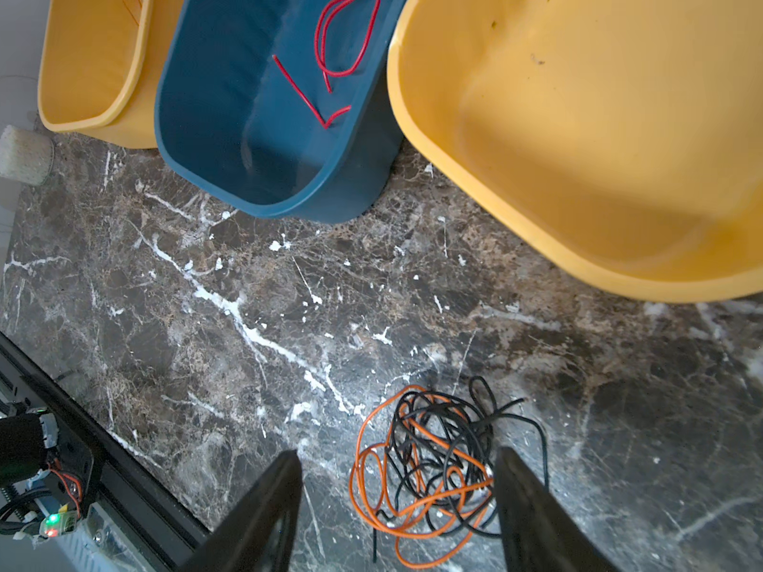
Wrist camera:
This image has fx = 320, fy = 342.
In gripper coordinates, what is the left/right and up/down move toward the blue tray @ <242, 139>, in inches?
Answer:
In the gripper's own frame, pointing the fingers straight at the blue tray @ <242, 139> calls for a shift of 4.7 in to the left and 2.7 in up.
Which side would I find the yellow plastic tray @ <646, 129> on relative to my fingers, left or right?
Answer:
The answer is right.
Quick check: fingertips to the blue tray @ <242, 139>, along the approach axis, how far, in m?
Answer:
Approximately 0.213 m.
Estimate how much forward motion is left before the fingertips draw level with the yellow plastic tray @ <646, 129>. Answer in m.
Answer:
Around 0.101 m to go.
